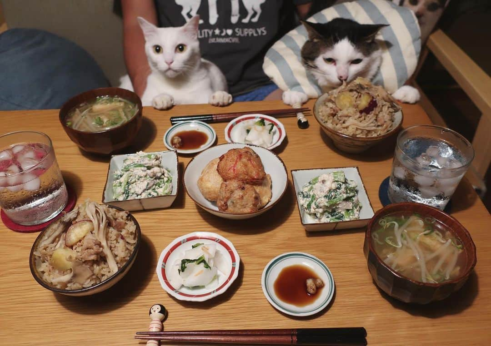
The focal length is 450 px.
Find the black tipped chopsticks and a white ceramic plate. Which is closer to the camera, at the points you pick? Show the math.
Black tipped chopsticks: pixel (266, 337), depth: about 45.1 cm
White ceramic plate: pixel (217, 152), depth: about 62.8 cm
Comparison: 45.1 < 62.8
Answer: black tipped chopsticks
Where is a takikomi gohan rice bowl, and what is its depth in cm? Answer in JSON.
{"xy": [86, 249], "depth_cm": 47.3}
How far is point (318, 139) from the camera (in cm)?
70.5
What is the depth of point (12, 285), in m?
0.506
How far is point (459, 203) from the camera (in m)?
0.591
